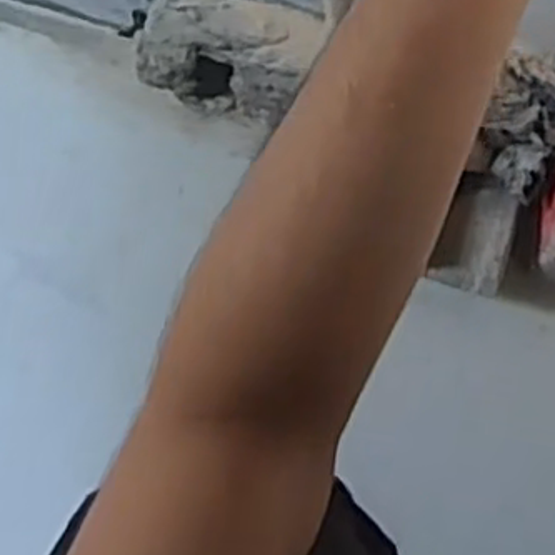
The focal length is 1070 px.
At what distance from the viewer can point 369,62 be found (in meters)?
0.30

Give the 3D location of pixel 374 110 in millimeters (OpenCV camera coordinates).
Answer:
(28, -49, 308)

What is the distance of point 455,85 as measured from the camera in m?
0.31

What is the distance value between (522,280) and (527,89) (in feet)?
0.60

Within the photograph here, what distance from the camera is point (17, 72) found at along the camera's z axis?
0.91 m

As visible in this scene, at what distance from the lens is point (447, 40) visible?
0.29m

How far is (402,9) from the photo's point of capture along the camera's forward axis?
287mm

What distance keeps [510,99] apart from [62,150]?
1.235 feet

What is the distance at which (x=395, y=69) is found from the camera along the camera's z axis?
29.9 cm

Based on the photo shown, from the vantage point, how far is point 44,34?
929 mm

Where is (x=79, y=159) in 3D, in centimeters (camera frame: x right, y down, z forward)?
(-16.5, -10.0, 89.3)

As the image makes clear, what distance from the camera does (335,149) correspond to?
316 millimetres

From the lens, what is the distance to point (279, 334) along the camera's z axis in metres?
0.35

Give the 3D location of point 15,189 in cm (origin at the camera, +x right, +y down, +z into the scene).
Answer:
(-21.3, -7.4, 88.2)
